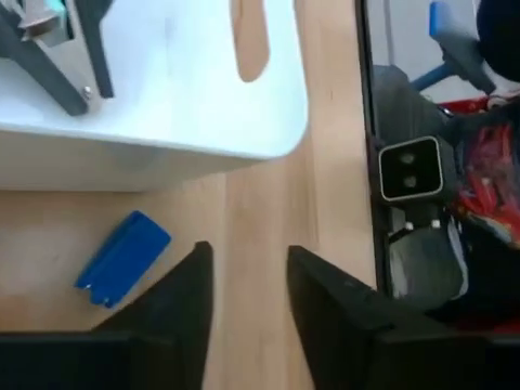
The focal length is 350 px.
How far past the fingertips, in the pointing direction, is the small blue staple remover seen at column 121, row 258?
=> Still 4.4cm.
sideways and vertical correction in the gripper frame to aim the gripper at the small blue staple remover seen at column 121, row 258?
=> Shift 5.5cm left and 2.5cm down.
